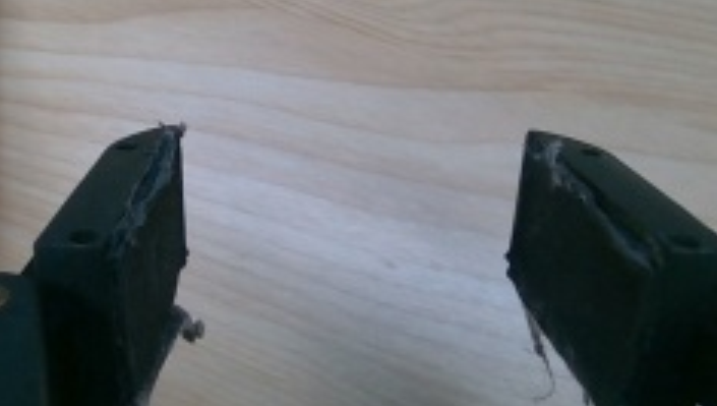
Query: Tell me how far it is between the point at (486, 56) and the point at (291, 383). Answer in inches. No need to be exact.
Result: 4 inches
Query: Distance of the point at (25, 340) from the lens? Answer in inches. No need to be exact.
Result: 2 inches
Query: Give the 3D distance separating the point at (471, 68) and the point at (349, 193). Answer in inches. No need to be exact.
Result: 2 inches
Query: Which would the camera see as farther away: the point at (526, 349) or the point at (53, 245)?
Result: the point at (526, 349)
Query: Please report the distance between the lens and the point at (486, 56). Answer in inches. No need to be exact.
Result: 7 inches
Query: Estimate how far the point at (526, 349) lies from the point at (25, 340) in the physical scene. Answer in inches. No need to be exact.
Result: 4 inches
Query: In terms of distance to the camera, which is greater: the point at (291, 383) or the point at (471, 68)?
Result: the point at (471, 68)
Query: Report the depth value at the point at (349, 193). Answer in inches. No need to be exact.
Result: 6 inches
